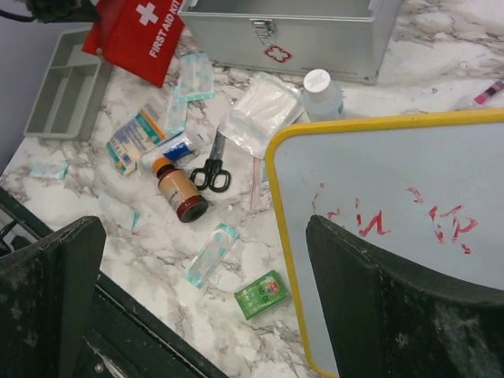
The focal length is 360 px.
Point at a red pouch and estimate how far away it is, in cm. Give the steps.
Position in the image: (136, 35)
Edge pixels: (100, 0), (178, 37)
Size in pixels = sqrt((178 - 100)^2 + (37 - 0)^2) = 86 px
Actual size: about 13.6 cm
Depth = focal length * actual size / size in pixels = 360 * 13.6 / 86 = 56.9 cm
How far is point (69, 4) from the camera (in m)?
0.461
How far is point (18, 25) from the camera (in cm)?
67.1
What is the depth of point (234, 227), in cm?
47.4
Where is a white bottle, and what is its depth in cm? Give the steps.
Position in the image: (324, 93)
Edge pixels: (302, 96), (342, 93)
Size in pixels = sqrt((342 - 302)^2 + (96 - 93)^2) = 40 px
Actual size: about 4.4 cm
Depth = focal length * actual size / size in pixels = 360 * 4.4 / 40 = 39.6 cm
